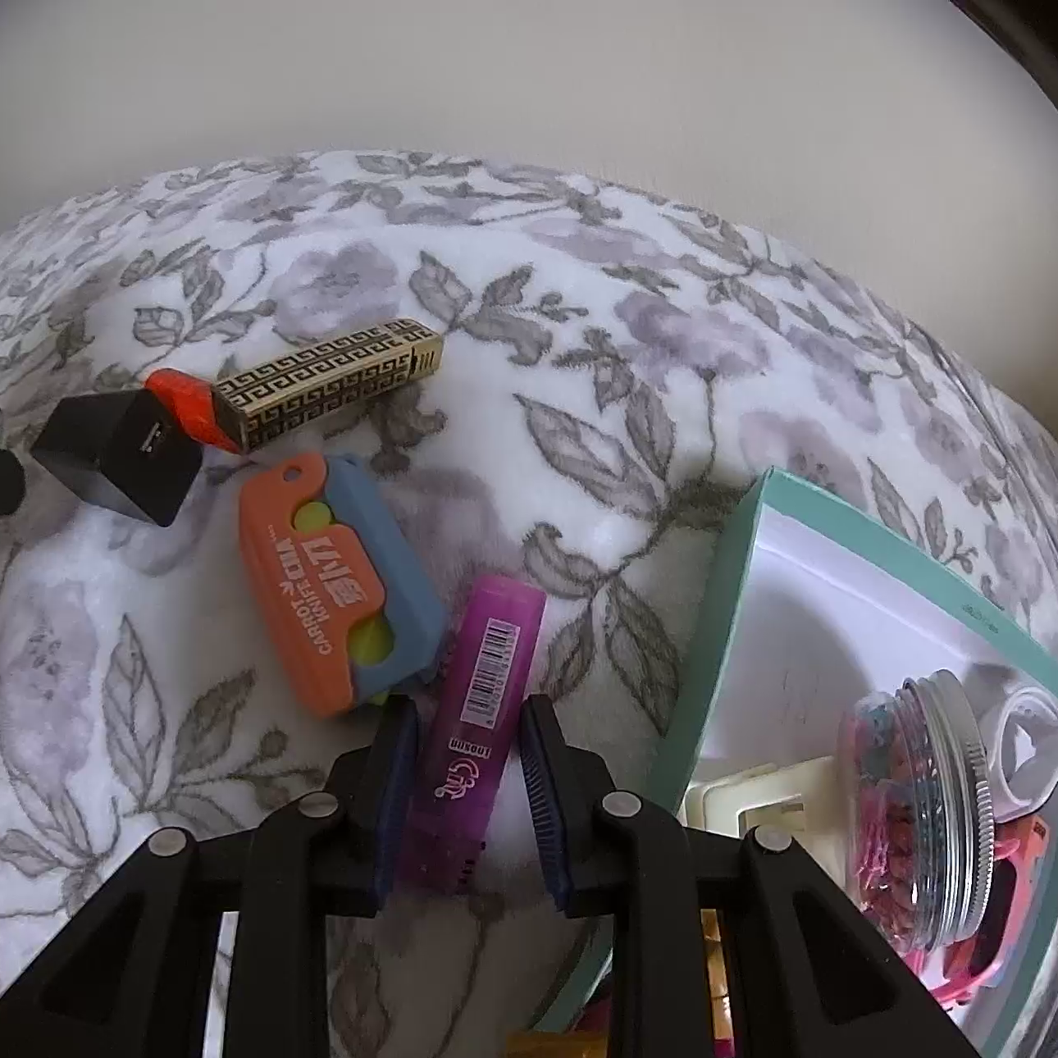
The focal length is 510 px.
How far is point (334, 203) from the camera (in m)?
0.23
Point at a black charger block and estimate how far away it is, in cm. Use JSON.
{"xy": [118, 449], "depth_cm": 12.0}
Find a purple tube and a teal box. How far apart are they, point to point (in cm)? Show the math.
Purple tube: at (469, 742), depth ≈ 11.2 cm
Teal box: at (820, 608), depth ≈ 13.2 cm
Offset in the image plane ≈ 11.6 cm
Depth offset = 13.2 − 11.2 = 2.0 cm
Straight-line distance = √(offset in the image plane² + depth offset²) = √(11.6² + 2.0²) = 11.8 cm
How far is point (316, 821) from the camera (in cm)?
7.2
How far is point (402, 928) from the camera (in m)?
0.10
